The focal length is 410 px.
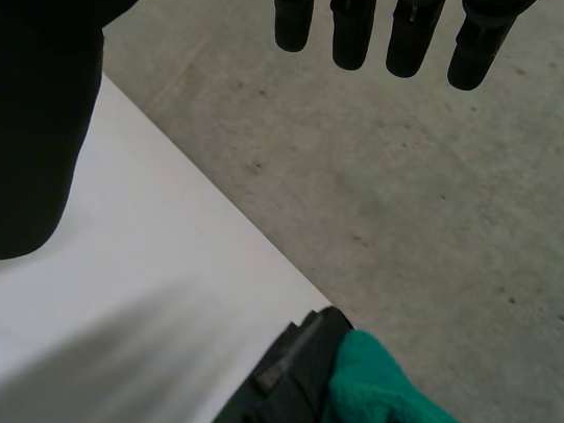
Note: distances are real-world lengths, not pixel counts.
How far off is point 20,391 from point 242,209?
19.90 inches

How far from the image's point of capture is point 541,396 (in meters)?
0.64

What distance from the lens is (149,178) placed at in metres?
0.53

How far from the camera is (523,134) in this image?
597 mm

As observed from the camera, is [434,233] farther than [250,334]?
Yes

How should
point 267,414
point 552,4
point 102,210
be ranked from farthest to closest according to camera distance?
point 552,4 → point 102,210 → point 267,414

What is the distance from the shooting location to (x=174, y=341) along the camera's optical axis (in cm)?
32.9

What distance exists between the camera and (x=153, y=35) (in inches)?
27.36

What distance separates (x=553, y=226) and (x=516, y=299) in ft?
0.40

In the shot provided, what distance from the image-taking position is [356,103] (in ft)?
2.10

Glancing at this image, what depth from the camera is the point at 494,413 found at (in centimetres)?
65.8

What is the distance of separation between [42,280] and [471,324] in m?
0.61

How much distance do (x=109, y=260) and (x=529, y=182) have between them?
0.58m

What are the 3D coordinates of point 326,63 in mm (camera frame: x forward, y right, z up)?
(641, 70, 231)

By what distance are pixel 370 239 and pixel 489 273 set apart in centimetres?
18.6

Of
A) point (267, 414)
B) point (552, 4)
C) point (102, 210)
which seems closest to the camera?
point (267, 414)

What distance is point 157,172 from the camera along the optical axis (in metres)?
0.56

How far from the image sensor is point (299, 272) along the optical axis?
0.69m

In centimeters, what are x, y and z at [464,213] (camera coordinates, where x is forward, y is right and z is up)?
(62.8, 27.8, -0.2)

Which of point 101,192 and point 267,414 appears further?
point 101,192

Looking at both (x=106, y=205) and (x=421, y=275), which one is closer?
(x=106, y=205)

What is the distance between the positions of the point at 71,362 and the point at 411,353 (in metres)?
0.56

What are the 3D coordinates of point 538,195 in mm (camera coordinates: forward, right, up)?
(603, 375, 24)
